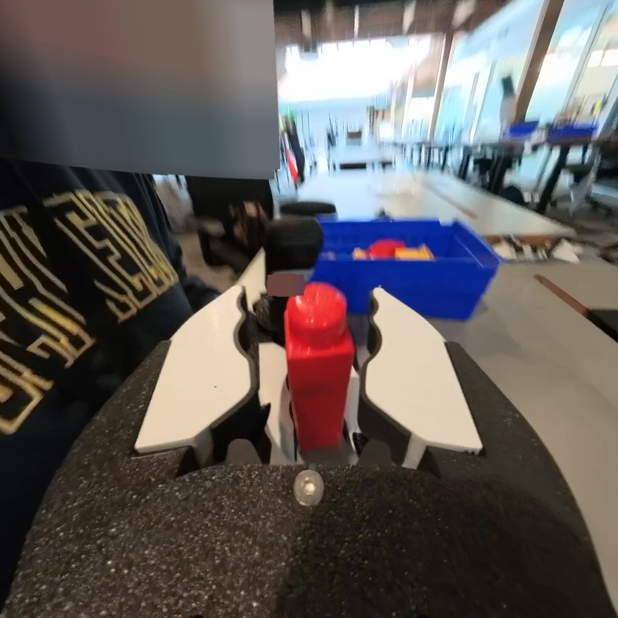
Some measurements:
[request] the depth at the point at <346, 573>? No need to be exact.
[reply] 4 cm
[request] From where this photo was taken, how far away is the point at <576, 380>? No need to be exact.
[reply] 30 cm
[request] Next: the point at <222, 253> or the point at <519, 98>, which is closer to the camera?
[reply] the point at <222, 253>
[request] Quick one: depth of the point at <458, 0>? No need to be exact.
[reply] 396 cm
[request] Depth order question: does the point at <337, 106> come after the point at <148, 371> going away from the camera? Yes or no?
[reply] yes
